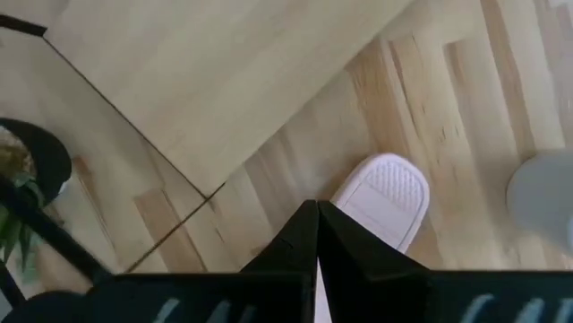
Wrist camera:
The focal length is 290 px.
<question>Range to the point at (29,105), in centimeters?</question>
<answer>30.5</answer>
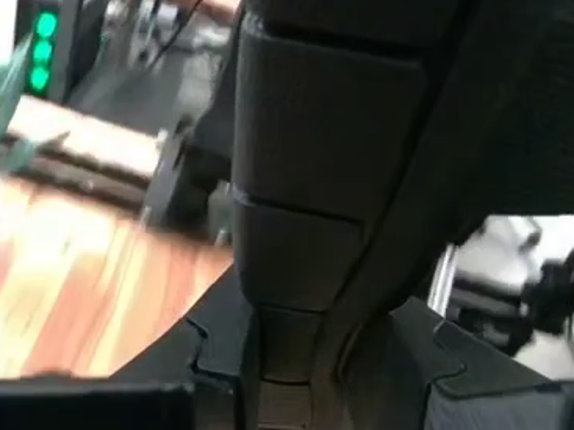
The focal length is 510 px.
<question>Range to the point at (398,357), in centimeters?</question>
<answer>6.6</answer>
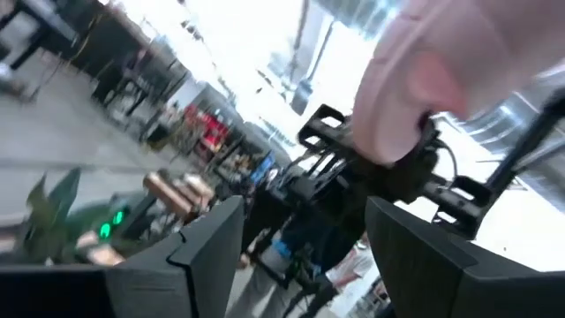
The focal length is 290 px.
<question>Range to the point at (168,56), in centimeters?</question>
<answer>469.6</answer>
